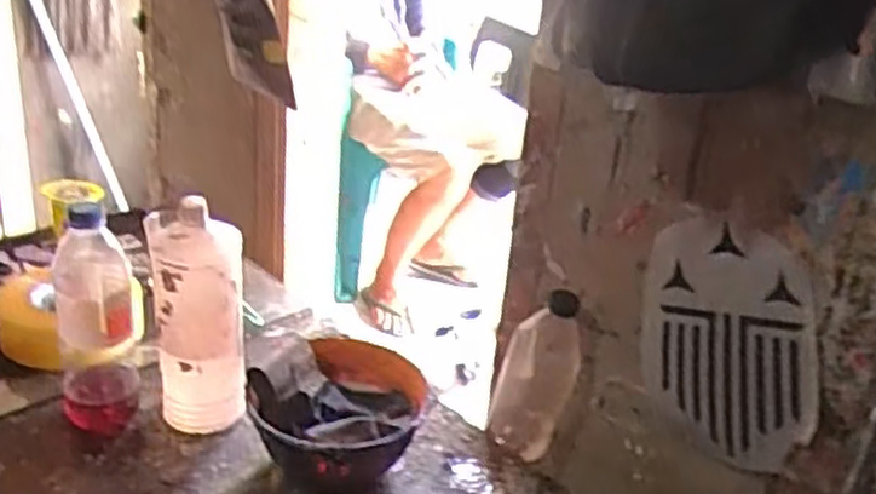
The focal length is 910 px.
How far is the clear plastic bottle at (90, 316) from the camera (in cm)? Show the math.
Opposite edges: (87, 199), (111, 435)
True size: about 22.4 cm
Apparent size = sqrt((111 - 87)^2 + (435 - 199)^2) = 237 px
Distance = focal length * true size / apparent size = 910 * 22.4 / 237 = 86.0 cm
